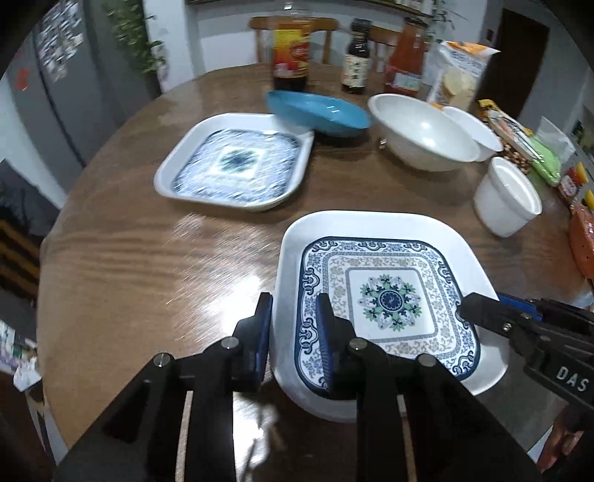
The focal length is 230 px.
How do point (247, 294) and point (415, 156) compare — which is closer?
point (247, 294)

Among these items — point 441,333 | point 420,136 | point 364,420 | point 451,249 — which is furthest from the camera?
point 420,136

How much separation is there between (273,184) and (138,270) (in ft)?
0.485

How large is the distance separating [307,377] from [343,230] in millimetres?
110

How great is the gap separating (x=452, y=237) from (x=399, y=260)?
1.97 inches

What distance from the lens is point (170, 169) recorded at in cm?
20.4

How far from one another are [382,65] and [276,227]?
1.258 meters

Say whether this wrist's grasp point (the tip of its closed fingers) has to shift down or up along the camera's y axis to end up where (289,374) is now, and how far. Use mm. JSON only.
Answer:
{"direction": "down", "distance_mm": 32}

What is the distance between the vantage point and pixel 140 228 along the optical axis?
184mm

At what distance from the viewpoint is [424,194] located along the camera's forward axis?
0.711 feet

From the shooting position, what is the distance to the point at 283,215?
194mm

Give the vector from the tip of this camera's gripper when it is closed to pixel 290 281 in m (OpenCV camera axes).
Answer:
(-0.004, -0.010, 0.011)

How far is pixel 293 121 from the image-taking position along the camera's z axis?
0.219 meters

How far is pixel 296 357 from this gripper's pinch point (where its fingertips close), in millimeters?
33

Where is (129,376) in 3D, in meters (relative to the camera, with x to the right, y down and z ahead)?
(-0.128, 0.102, 0.114)

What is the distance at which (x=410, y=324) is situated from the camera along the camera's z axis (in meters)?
0.124

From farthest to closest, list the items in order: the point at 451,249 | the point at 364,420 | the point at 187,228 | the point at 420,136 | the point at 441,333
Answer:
the point at 420,136
the point at 187,228
the point at 451,249
the point at 441,333
the point at 364,420

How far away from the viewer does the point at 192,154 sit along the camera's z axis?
23.0 cm

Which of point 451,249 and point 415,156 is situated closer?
point 451,249

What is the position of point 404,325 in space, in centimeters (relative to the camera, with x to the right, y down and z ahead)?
(6.6, 5.2, 12.4)

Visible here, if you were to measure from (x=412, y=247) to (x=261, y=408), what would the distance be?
0.160 m

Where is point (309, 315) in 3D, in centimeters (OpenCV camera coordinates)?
(0.7, 4.3, 13.1)

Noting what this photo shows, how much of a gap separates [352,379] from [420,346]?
78 millimetres

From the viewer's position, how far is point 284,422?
110mm

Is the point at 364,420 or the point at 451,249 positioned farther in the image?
the point at 451,249

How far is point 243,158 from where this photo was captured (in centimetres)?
22.7

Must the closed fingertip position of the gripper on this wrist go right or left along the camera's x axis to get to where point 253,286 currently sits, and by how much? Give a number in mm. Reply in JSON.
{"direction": "left", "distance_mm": 32}
